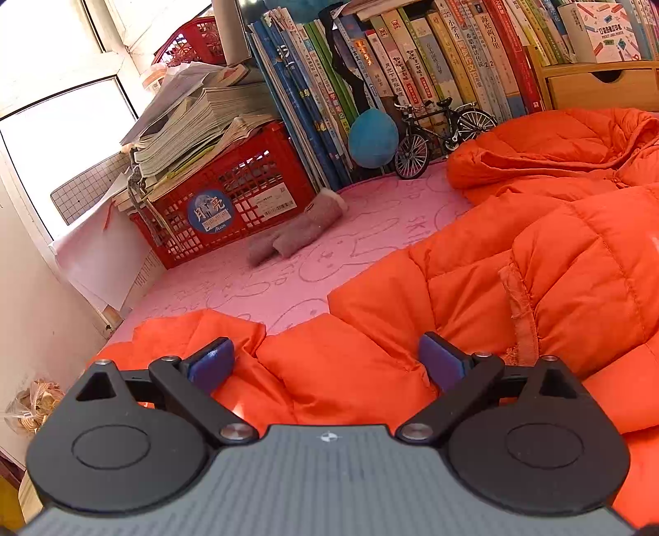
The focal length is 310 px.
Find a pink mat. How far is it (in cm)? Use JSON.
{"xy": [264, 285], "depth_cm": 30.9}
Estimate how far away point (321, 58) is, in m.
0.347
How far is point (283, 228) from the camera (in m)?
0.355
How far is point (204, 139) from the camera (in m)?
0.356
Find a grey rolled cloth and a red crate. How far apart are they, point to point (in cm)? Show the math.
Grey rolled cloth: pixel (297, 231), depth ≈ 34.5 cm
Red crate: pixel (231, 198), depth ≈ 46.1 cm
Offset in the image plane ≈ 13.6 cm
Depth offset = 46.1 - 34.5 = 11.6 cm
Total distance = sqrt(offset in the image plane^2 + depth offset^2) = sqrt(13.6^2 + 11.6^2) = 17.9 cm
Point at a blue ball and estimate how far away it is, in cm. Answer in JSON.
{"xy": [373, 138], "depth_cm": 35.5}
